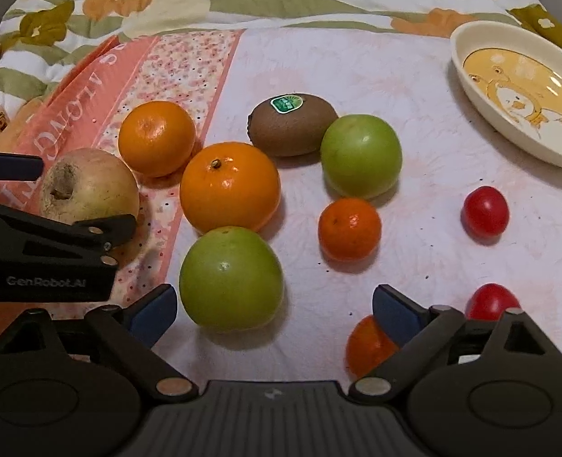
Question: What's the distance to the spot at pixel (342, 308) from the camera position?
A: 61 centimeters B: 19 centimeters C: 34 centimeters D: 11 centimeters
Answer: B

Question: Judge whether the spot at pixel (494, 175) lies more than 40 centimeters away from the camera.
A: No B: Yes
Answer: A

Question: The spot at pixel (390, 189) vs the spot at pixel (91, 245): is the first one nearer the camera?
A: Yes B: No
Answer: B

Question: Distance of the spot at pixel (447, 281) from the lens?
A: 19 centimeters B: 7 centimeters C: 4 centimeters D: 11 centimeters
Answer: A

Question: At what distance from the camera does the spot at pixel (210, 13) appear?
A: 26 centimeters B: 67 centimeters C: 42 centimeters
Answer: B

